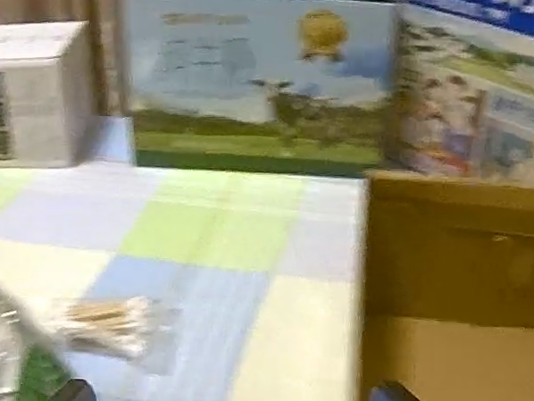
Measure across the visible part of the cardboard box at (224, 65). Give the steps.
Real span ≈ 27.0 cm
Edge pixels: (123, 61), (392, 74)
Span in the image = √((392 − 123)² + (74 − 61)²) = 269 px
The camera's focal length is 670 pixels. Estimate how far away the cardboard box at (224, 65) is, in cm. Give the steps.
Depth = focal length × real span ÷ span in the image = 670 × 27.0 ÷ 269 = 67.2 cm
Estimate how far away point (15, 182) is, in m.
0.70
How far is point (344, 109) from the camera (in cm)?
66.0
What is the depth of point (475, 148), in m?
0.66
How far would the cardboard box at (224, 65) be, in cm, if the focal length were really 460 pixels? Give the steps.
Depth = focal length × real span ÷ span in the image = 460 × 27.0 ÷ 269 = 46.2 cm
